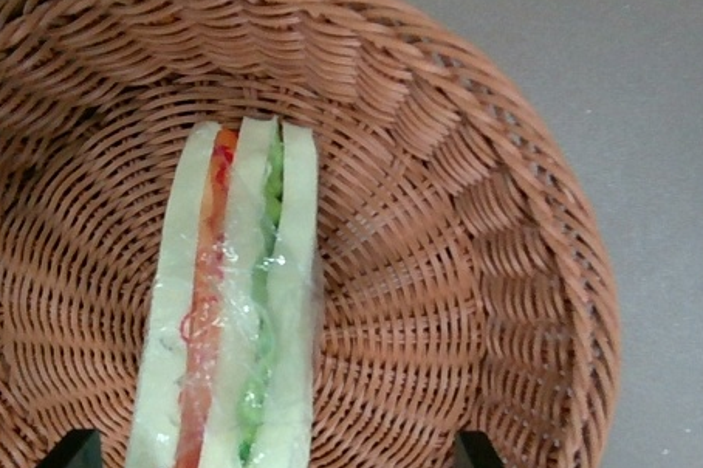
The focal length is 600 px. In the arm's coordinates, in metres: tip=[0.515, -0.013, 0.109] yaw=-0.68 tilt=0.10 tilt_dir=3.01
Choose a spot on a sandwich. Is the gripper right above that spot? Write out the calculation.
Sandwich: pixel (229, 364)
Spot straight below the gripper: (284, 435)
Offset right in the picture ≈ -0.017 m
Offset up in the picture ≈ 0.017 m
Picture right, in the arm's axes = (cos(yaw), sin(yaw)) = (cos(-0.68), sin(-0.68)) = (0.778, -0.629)
Picture up, in the arm's axes = (-sin(yaw), cos(yaw)) = (0.629, 0.778)
Move = offset right * picture right + offset up * picture up = -0.017 * (0.778, -0.629) + 0.017 * (0.629, 0.778) = (-0.003, 0.024) m
New position = tip + move = (0.515, -0.013) + (-0.003, 0.024) = (0.512, 0.011) m
Length of the move = sqrt((-0.003)^2 + 0.024^2) = 0.024 m
Lined up (within 0.02 m)? 0.024 >= 0.02, so no
